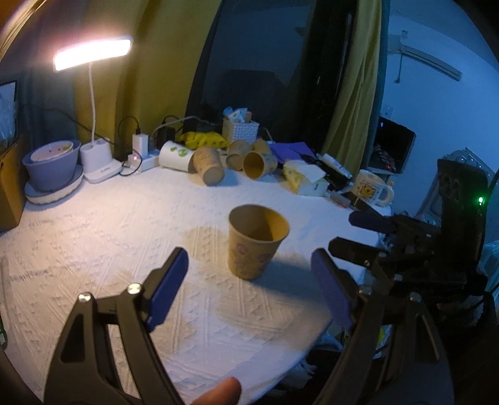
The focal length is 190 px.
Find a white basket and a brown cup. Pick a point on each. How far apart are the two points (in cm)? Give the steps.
White basket: at (233, 131), depth ≈ 57.4 cm
Brown cup: at (257, 228), depth ≈ 26.0 cm
Gap in the image plane ≈ 26.5 cm
Depth gap = 57.4 - 26.0 = 31.4 cm
Straight-line distance = √(gap in the image plane² + depth gap²) = √(26.5² + 31.4²) = 41.1 cm
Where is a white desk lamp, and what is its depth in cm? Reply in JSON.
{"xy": [99, 165], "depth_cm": 36.1}
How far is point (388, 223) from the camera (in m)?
0.176
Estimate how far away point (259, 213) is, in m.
0.252
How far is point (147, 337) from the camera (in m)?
0.048
